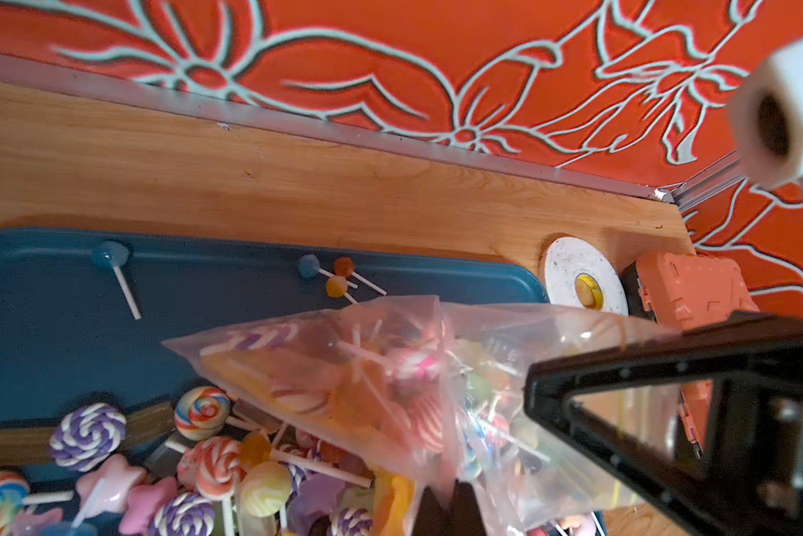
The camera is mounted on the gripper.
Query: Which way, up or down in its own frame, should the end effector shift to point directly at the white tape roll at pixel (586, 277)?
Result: Down
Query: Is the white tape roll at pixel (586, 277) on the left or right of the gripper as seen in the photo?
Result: Right
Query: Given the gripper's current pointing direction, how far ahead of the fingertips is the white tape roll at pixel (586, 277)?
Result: 29.9 cm
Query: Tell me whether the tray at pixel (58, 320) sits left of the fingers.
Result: Yep
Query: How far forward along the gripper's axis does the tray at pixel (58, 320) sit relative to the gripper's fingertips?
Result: 9.5 cm
